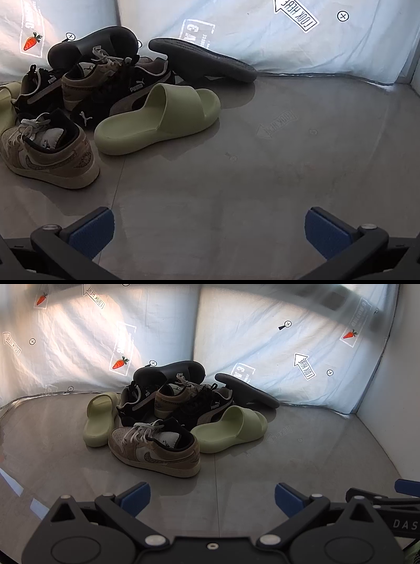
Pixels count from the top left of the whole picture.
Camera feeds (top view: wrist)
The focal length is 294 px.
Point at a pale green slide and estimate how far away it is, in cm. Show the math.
Location: (160, 119)
Opposite edges: (94, 133), (217, 96)
Size in the image = sqrt((217 - 94)^2 + (133 - 96)^2) = 128 px
Actual size ≈ 25.3 cm
Depth = focal length * actual size / size in the image = 294 * 25.3 / 128 = 58.1 cm
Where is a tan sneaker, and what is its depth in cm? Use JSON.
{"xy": [50, 150], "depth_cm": 40.7}
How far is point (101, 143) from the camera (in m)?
0.50
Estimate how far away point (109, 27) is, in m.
0.67
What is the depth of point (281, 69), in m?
0.75
